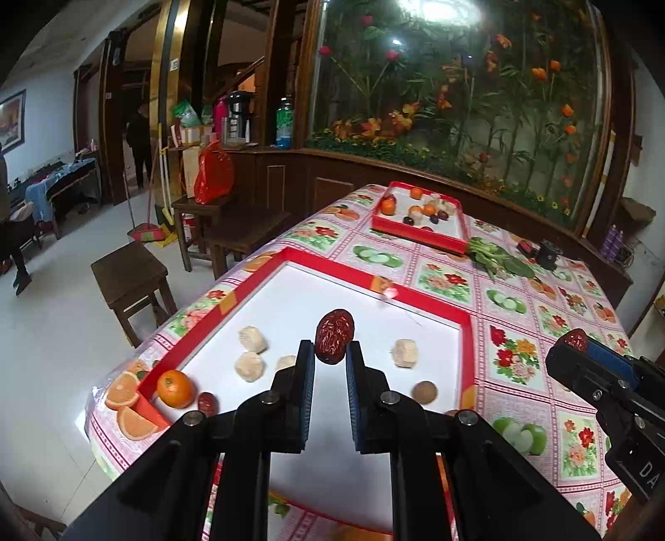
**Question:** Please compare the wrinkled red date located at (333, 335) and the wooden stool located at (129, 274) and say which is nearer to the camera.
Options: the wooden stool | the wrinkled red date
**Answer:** the wrinkled red date

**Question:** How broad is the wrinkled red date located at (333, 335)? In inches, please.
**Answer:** 0.7 in

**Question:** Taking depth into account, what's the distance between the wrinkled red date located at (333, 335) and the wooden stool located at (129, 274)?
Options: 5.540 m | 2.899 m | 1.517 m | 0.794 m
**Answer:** 0.794 m

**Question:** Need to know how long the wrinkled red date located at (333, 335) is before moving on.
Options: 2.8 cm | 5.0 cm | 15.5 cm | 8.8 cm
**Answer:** 2.8 cm

